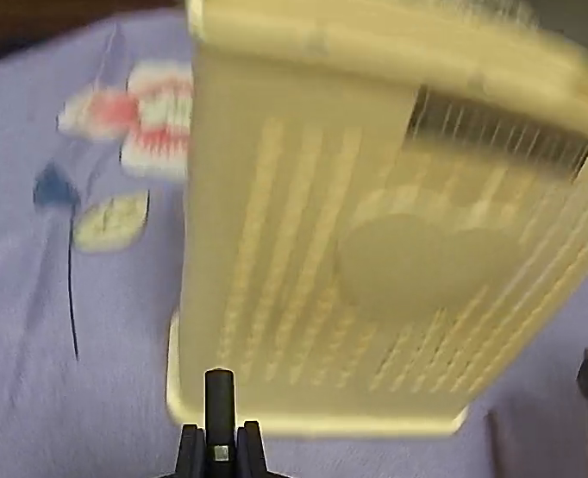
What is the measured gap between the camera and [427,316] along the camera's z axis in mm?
164

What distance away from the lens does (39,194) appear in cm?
27.3

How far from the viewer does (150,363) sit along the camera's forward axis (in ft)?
0.696

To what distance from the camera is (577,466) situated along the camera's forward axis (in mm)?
222

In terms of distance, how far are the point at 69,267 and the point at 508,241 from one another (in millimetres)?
194

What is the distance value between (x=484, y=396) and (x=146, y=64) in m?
0.361

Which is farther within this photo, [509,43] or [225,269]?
[509,43]

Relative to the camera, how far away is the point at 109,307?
0.228m

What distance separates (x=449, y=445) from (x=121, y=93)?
32.7 cm

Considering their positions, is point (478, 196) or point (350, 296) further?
point (350, 296)

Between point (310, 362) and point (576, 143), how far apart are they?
0.362 ft

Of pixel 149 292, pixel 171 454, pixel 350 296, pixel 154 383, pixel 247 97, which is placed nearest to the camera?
pixel 247 97

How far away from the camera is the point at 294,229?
0.439 ft

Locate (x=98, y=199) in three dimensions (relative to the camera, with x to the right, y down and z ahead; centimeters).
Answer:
(-10.7, -2.3, 28.0)

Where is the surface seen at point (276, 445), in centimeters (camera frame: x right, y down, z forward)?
(-0.6, 8.1, 19.8)

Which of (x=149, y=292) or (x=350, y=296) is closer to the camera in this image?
(x=350, y=296)

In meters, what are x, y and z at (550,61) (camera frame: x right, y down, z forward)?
(0.098, -0.069, 0.177)

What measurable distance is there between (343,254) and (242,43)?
64mm

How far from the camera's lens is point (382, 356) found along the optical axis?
0.587ft

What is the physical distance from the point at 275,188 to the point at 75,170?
0.707 feet

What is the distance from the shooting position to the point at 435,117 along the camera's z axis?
0.374 feet

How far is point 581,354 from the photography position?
0.932 ft

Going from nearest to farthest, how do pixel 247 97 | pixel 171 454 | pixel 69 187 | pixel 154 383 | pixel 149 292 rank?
pixel 247 97 → pixel 171 454 → pixel 154 383 → pixel 149 292 → pixel 69 187
